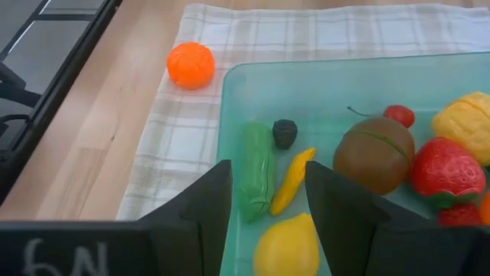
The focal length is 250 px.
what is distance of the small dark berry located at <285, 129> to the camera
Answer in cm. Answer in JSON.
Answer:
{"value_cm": 22.2}
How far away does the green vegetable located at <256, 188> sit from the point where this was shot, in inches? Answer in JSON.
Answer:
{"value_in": 7.6}
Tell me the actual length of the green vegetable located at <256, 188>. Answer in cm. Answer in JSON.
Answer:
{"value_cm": 8.3}
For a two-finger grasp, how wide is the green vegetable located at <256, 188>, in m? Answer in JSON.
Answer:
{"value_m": 0.028}
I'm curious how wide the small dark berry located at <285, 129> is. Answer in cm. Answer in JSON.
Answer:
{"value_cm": 2.1}
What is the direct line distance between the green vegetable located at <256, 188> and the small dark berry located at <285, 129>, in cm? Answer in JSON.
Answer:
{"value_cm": 6.1}
